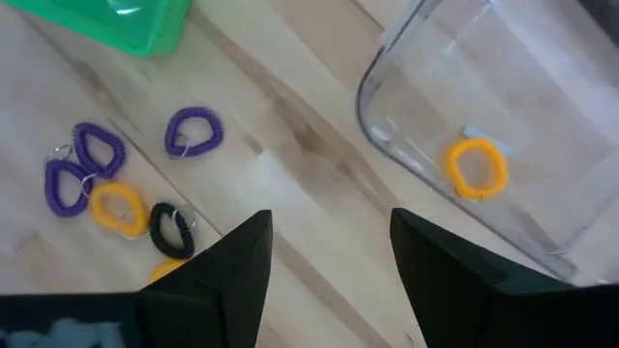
### If something struck the purple spring keychain at pixel (177, 151) on its right as seen in the photo, would the purple spring keychain at pixel (177, 151) move toward the middle or the edge of the frame? Format: JSON
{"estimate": "the edge"}

### From the camera's view, which of the two is not the rightmost: the purple spring keychain at pixel (177, 151) or the orange keychain at pixel (476, 144)? Format: JSON
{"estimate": "the purple spring keychain"}

### Turn the picture a full 360 degrees. Is the black spring keychain at pixel (181, 254) now to the left or right of the orange keychain at pixel (476, 144)? Format: JSON
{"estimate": "left"}

